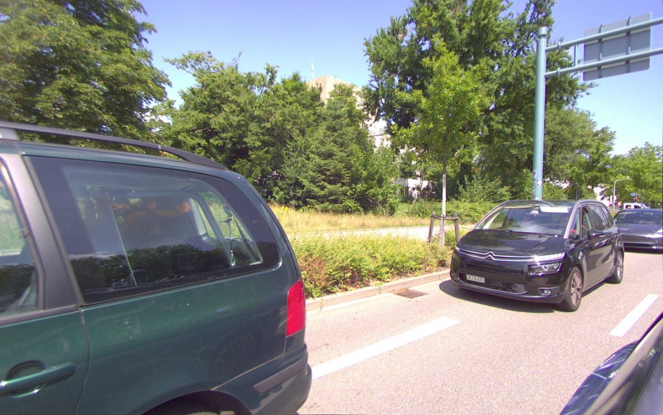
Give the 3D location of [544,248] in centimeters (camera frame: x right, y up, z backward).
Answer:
(308, -61, -487)

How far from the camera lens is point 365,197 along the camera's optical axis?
1963 centimetres

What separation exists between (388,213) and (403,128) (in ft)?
38.6

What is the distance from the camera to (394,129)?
861 centimetres

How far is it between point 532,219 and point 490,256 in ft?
7.17

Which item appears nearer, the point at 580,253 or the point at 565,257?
the point at 565,257

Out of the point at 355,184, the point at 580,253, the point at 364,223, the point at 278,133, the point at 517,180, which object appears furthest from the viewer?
the point at 517,180

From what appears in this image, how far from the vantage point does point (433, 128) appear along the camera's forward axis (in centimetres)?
868

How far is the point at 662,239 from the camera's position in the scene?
10913mm

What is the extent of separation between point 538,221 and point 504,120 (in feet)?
61.6

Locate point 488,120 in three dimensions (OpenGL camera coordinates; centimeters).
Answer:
(1114, 547, -2361)

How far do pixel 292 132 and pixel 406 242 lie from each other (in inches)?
743

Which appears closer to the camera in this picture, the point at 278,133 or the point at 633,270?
the point at 633,270

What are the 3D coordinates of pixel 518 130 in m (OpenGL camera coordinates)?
(12.69, 4.67, -22.74)

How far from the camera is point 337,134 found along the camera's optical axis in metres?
20.6

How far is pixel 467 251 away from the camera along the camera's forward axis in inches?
214

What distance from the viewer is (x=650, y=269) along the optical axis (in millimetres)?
8023

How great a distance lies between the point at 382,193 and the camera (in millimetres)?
18990

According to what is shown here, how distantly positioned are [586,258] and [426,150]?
460cm

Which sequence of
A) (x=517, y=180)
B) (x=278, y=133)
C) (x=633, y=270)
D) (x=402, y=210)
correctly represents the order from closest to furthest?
(x=633, y=270), (x=402, y=210), (x=278, y=133), (x=517, y=180)

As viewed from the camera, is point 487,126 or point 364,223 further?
point 487,126

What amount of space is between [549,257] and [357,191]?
14696mm

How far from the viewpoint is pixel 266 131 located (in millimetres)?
23337
